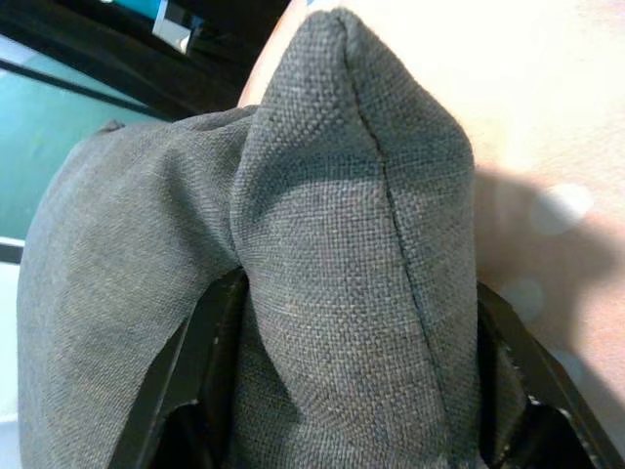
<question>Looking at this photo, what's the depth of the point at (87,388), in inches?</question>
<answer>3.8 inches.</answer>
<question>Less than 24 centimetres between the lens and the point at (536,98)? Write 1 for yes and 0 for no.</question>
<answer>1</answer>
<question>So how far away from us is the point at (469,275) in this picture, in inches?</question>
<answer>2.9 inches.</answer>
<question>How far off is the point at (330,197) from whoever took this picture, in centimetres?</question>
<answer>6.7 centimetres.</answer>
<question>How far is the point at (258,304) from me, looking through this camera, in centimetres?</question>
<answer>8.4 centimetres.</answer>
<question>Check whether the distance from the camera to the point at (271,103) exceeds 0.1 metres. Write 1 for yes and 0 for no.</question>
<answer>0</answer>
